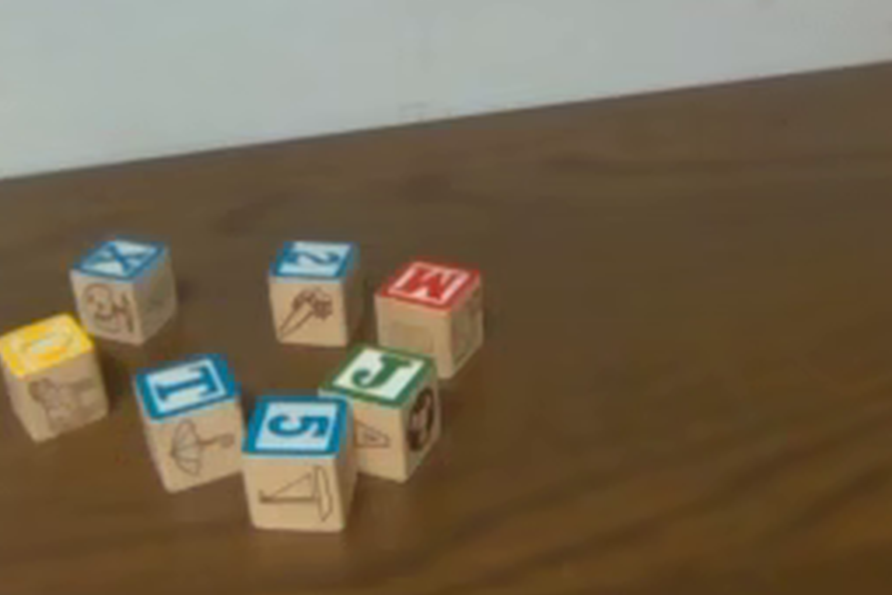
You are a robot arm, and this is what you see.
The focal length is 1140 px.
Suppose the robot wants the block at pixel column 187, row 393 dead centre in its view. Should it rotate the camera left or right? left
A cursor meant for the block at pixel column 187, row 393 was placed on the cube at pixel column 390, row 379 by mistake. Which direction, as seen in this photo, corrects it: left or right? left
